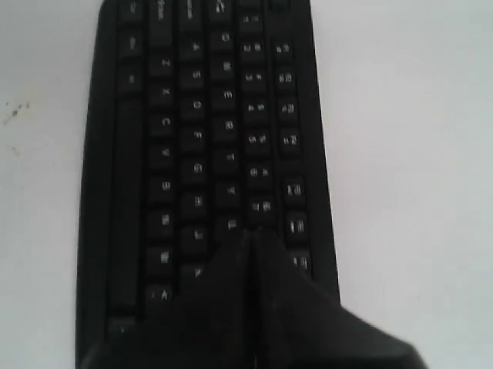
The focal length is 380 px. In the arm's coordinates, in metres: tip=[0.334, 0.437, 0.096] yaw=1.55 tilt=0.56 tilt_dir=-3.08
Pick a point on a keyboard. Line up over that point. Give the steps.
Keyboard: pixel (193, 139)
Where the gripper would land: (253, 262)
Error right in the picture ≈ -0.036 m
Error up in the picture ≈ 0.071 m
Picture right, in the arm's axes = (cos(yaw), sin(yaw)) = (cos(1.55), sin(1.55)) = (0.021, 1.000)
Picture up, in the arm's axes = (-sin(yaw), cos(yaw)) = (-1.000, 0.021)
Move = error right * picture right + error up * picture up = -0.036 * (0.021, 1.000) + 0.071 * (-1.000, 0.021) = (-0.072, -0.035) m
Goal = tip + move = (0.334, 0.437) + (-0.072, -0.035) = (0.262, 0.402) m
Distance to move = sqrt((-0.072)^2 + (-0.035)^2) = 0.080 m
Lined up already (within 0.02 m)? 0.080 >= 0.02, so no
